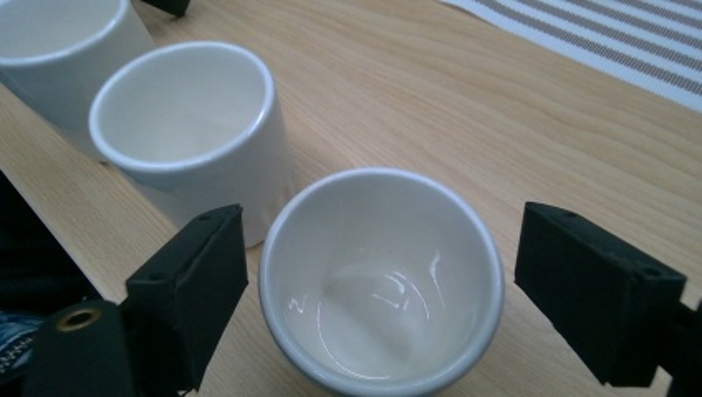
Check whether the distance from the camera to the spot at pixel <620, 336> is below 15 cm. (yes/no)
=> Yes
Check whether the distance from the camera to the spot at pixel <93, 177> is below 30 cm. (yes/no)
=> Yes
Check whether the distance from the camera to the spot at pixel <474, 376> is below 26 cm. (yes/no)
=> Yes
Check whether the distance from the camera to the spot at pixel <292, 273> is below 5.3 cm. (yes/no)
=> No
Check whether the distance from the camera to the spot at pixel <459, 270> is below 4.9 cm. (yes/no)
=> No
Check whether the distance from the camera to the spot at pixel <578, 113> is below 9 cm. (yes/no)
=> No
